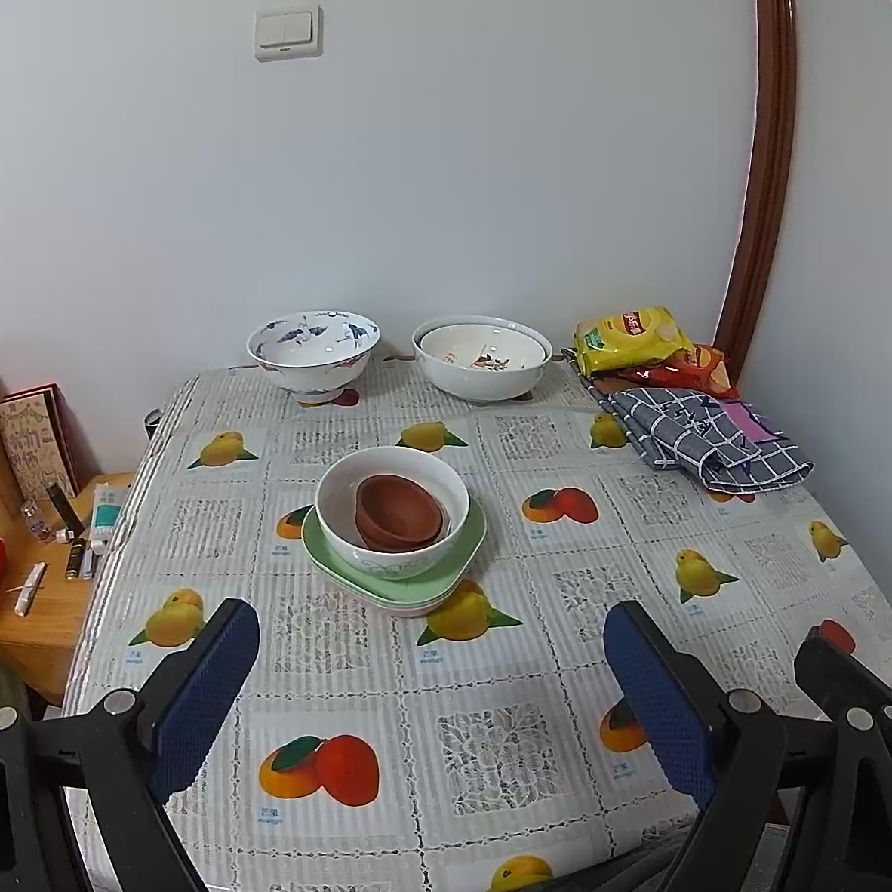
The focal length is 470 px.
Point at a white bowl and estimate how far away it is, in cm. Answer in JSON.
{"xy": [336, 489], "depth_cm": 37.8}
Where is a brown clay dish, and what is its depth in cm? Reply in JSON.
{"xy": [399, 517], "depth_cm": 37.9}
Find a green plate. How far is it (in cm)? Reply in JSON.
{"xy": [424, 588], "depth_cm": 34.8}
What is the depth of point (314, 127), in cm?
48.4
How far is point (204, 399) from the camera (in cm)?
61.0
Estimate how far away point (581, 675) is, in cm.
32.9
